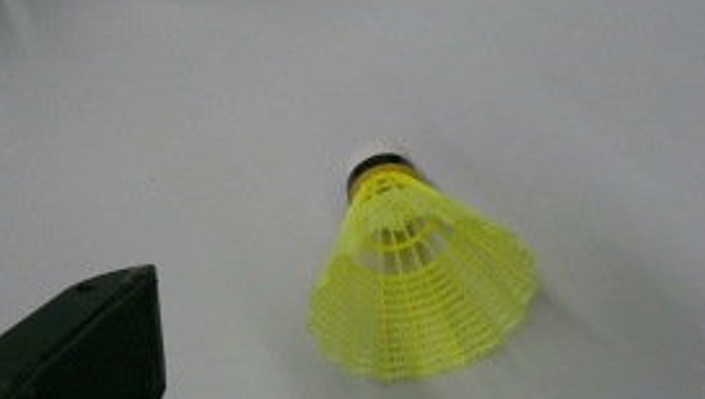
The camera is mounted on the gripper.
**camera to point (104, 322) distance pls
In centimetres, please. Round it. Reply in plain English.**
Point (104, 322) sits 7 cm from the camera.

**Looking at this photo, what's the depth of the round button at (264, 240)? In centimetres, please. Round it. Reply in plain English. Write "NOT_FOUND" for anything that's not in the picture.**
NOT_FOUND

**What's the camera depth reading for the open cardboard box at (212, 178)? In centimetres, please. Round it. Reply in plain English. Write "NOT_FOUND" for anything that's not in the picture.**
NOT_FOUND

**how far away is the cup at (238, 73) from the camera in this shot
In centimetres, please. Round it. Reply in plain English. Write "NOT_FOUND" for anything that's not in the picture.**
NOT_FOUND

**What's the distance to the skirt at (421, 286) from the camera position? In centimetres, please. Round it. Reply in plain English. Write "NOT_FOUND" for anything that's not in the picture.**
The camera sees the skirt at (421, 286) at a depth of 19 cm.

